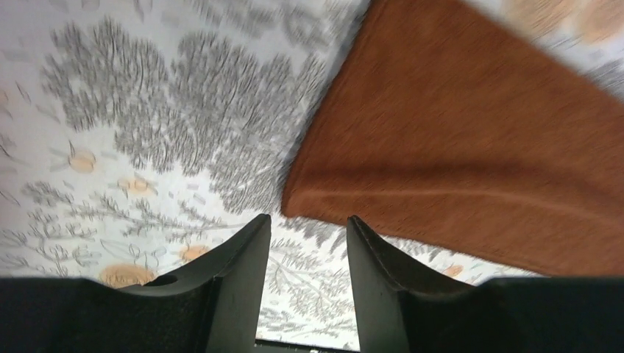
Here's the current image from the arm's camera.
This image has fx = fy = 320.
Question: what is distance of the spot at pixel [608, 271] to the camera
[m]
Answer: Roughly 0.320 m from the viewpoint.

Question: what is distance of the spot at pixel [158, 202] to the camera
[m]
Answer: Roughly 0.189 m from the viewpoint.

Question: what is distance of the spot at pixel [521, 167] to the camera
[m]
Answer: Roughly 0.215 m from the viewpoint.

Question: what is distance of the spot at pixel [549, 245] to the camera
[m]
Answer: Roughly 0.272 m from the viewpoint.

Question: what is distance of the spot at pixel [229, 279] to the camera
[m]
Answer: Roughly 0.076 m from the viewpoint.

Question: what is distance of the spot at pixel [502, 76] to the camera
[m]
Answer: Roughly 0.168 m from the viewpoint.

